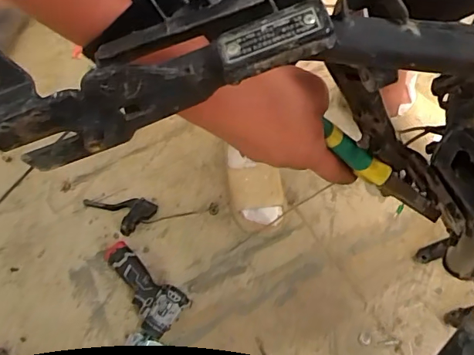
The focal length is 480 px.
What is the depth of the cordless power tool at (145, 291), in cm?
98.0
